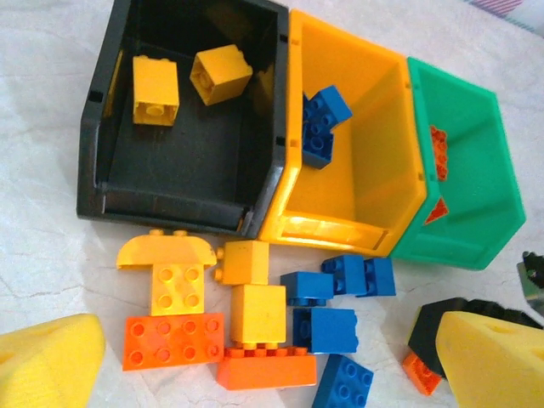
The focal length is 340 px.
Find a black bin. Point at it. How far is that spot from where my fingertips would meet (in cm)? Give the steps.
Where the fingertips would meet: at (269, 331), depth ≈ 9.3 cm
Black bin: at (170, 211), depth ≈ 22.3 cm
Ahead = object depth - fingertip depth = 22.3 - 9.3 = 13.0 cm
Right of the fingertips ≈ -6.5 cm
Down from the fingertips ≈ -3.1 cm
Total distance = √(ahead² + right² + down²) = √(13.0² + (-6.5)² + (-3.1)²) = 14.9 cm
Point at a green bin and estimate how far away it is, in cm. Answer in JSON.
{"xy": [476, 195], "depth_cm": 33.9}
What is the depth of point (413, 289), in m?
0.328
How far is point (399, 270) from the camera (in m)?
0.328
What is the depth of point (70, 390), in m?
0.079
